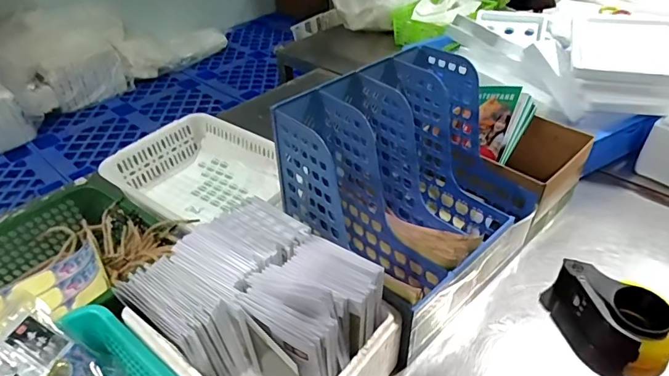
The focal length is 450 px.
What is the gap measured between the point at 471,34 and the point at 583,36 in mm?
267

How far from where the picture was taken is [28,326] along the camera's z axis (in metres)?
0.534

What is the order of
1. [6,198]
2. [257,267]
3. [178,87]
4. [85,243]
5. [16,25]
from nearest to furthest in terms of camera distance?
[257,267] → [85,243] → [6,198] → [16,25] → [178,87]

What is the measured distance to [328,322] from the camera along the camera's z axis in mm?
493

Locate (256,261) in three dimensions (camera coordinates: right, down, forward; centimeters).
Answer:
(-9.7, 9.2, 55.9)

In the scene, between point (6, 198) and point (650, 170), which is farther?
point (6, 198)

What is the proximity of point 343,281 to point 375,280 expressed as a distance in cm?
3.8

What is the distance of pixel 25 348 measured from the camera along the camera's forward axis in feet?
1.715

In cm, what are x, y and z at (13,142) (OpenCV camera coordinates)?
(-151.3, -21.3, 210.8)

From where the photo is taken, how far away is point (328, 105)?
2.026 ft

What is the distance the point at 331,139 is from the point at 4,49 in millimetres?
2123

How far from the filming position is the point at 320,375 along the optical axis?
513 millimetres

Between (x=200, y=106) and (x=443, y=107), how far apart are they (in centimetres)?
189.6

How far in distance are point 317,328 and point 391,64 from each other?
1.360 ft

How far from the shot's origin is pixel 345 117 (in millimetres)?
600

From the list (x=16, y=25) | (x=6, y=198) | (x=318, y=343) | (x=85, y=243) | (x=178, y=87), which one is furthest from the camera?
(x=178, y=87)

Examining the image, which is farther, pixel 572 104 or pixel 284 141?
pixel 572 104

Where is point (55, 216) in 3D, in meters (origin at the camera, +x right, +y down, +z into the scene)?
(-0.493, 0.050, 0.792)

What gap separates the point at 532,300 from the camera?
2.351 feet

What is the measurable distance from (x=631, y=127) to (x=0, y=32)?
8.114 feet

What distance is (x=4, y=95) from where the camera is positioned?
2.005 meters

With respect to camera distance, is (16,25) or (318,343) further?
(16,25)

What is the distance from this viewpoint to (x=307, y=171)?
1.964 feet
